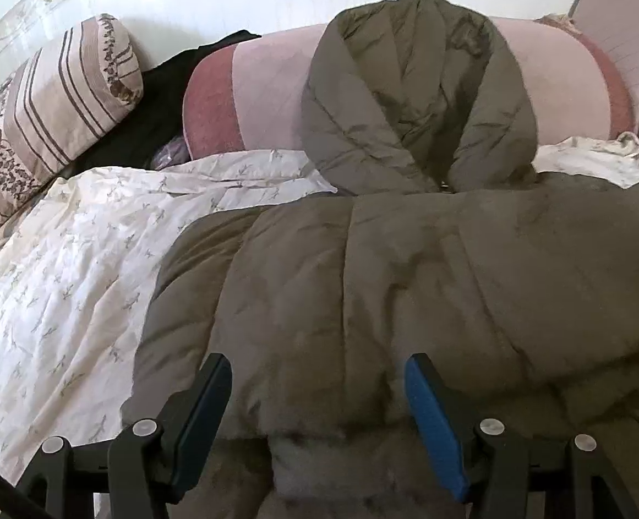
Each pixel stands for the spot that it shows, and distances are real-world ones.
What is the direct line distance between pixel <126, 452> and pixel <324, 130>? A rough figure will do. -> 32 centimetres
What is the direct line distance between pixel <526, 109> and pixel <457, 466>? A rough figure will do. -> 39 centimetres
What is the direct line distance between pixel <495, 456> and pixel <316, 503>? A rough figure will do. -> 10 centimetres
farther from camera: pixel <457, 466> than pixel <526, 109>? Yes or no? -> no
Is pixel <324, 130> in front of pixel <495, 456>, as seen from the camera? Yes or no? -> no
